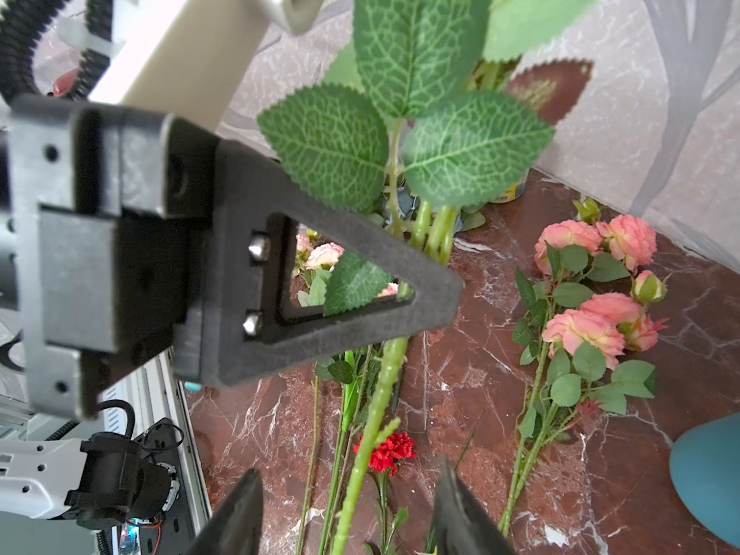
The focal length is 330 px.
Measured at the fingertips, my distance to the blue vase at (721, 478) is 355 millimetres.
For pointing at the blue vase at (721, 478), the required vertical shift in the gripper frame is down.
